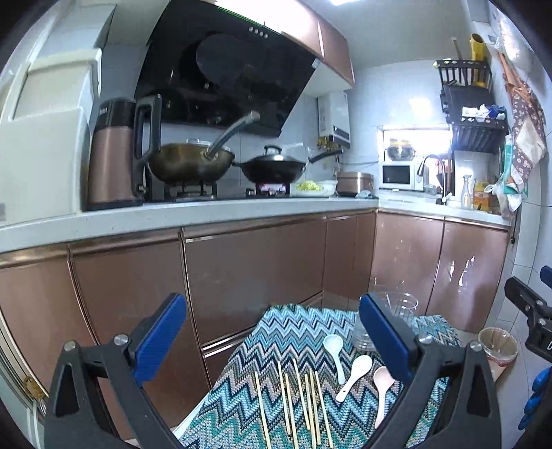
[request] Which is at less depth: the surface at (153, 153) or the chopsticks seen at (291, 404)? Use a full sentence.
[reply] For the surface at (153, 153) versus the chopsticks seen at (291, 404), closer to the camera is the chopsticks seen at (291, 404).
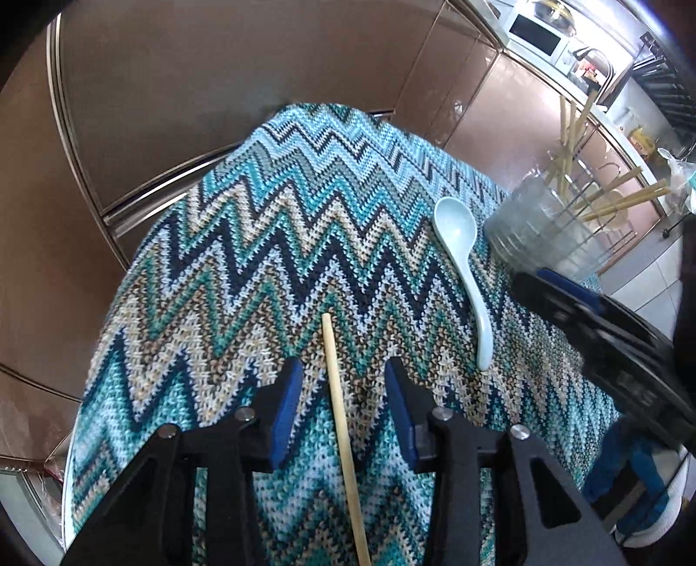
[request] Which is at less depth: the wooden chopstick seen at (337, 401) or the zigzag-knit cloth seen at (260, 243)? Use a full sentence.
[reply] For the wooden chopstick seen at (337, 401) versus the zigzag-knit cloth seen at (260, 243), closer to the camera is the wooden chopstick.
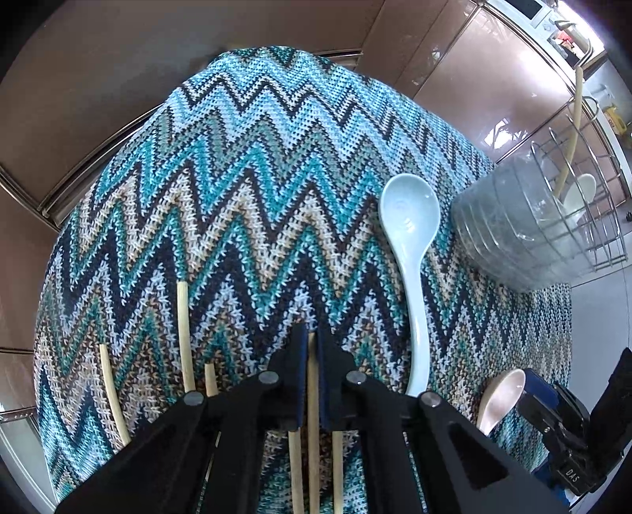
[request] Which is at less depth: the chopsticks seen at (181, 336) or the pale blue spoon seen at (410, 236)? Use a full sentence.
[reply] For the chopsticks seen at (181, 336) versus the pale blue spoon seen at (410, 236), closer to the camera is the chopsticks.
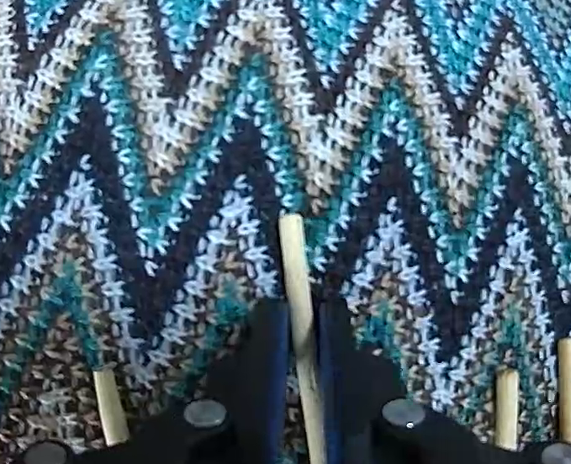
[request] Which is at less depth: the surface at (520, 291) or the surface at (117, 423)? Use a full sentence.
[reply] For the surface at (520, 291) versus the surface at (117, 423), closer to the camera is the surface at (117, 423).
